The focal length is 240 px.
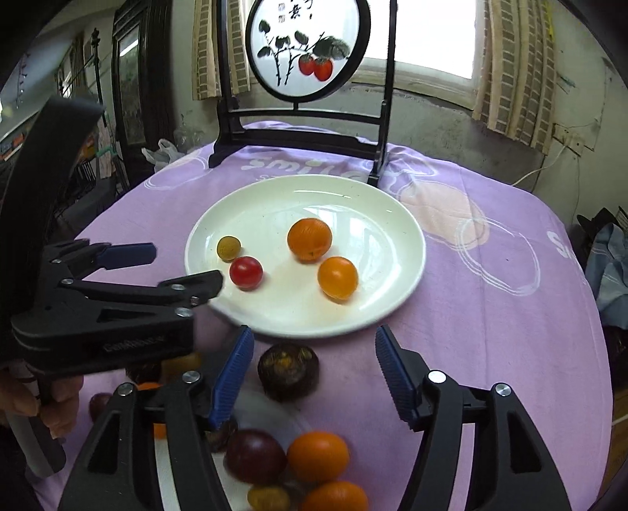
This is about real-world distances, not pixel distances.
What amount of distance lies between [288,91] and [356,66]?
0.525 feet

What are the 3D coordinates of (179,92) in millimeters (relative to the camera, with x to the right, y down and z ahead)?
(-865, -1109, 1053)

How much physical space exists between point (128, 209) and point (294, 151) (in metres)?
0.358

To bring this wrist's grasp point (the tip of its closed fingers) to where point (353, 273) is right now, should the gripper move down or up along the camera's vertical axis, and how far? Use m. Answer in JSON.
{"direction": "up", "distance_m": 0.031}

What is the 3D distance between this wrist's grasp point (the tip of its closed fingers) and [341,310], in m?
0.086

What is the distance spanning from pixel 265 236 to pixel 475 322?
0.837ft

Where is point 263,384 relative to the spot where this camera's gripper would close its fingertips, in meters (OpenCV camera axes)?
(-0.038, 0.048, 0.029)

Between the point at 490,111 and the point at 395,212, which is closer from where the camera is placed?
the point at 395,212

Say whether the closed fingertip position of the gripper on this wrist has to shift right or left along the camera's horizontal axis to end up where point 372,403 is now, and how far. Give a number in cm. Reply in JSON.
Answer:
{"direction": "right", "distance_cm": 4.3}

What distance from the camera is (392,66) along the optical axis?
26.8cm

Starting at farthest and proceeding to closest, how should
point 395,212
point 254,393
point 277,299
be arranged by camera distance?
point 395,212 > point 277,299 > point 254,393

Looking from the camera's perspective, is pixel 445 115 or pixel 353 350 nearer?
pixel 353 350

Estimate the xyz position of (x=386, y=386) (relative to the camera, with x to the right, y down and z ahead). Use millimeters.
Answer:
(56, 94, 170)

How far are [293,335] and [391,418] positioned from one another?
10.0 cm

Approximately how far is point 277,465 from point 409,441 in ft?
0.320

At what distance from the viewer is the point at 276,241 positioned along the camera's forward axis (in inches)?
10.98

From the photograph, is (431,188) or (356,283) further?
(431,188)

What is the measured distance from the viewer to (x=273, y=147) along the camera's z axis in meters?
0.493

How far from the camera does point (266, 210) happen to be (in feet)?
1.052

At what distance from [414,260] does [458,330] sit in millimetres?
83

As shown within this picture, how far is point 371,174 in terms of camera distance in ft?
1.216

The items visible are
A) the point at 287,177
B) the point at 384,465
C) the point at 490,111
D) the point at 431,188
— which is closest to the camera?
the point at 384,465

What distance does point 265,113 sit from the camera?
16.22 inches

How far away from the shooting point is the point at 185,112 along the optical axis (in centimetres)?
115.0

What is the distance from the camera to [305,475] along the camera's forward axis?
10.6 centimetres

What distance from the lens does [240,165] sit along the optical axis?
442mm

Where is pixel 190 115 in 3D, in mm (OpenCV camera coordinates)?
(-784, -957, 1156)
